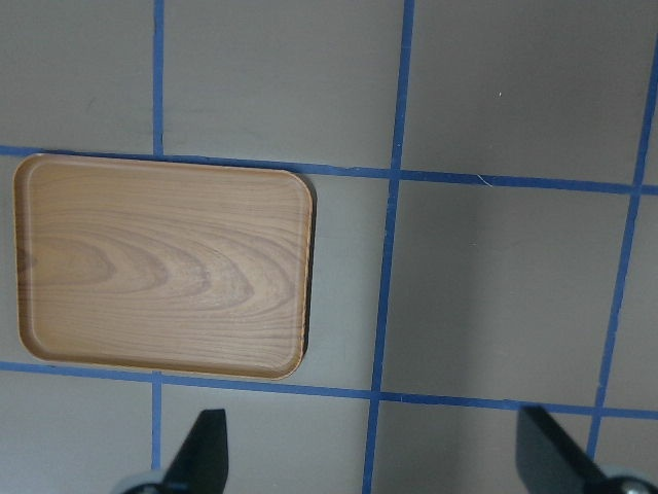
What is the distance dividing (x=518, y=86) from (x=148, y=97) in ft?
1.215

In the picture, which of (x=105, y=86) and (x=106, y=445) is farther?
(x=106, y=445)

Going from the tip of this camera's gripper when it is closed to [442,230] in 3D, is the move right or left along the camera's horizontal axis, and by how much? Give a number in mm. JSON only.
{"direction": "right", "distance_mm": 103}

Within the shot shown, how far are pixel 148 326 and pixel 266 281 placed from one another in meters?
0.141

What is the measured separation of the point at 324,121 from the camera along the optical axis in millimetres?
482

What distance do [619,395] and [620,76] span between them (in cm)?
33.4

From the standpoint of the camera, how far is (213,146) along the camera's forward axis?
48.9cm

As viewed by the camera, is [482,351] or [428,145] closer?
[428,145]

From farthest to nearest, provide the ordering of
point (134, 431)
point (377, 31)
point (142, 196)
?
1. point (134, 431)
2. point (142, 196)
3. point (377, 31)

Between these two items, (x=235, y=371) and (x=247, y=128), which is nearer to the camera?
(x=247, y=128)

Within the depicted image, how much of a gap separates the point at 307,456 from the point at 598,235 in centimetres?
39.6

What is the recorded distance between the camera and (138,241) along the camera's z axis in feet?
1.664

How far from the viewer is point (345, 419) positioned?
1.752ft

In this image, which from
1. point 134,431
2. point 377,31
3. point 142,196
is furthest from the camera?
point 134,431

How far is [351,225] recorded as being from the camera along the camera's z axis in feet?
1.633

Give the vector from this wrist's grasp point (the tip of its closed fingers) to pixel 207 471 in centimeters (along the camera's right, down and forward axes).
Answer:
(-4.5, 0.1, -3.6)

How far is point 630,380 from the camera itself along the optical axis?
0.515 meters

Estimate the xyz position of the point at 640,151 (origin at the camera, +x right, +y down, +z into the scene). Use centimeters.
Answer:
(30.8, -9.7, 47.5)

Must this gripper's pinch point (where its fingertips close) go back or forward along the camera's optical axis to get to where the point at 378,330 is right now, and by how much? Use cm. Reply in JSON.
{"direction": "forward", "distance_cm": 35.5}

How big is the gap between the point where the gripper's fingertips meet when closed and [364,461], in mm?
424

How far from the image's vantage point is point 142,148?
49.2 cm

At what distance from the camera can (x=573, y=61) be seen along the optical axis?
0.464 meters

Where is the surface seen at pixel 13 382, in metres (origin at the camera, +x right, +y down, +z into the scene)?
(-0.362, 0.152, 0.540)

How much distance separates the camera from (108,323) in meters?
0.523

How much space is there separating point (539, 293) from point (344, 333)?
0.210 meters

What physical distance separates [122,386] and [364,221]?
12.91 inches

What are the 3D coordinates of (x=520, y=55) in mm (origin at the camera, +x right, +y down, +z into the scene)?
(184, -189, 464)
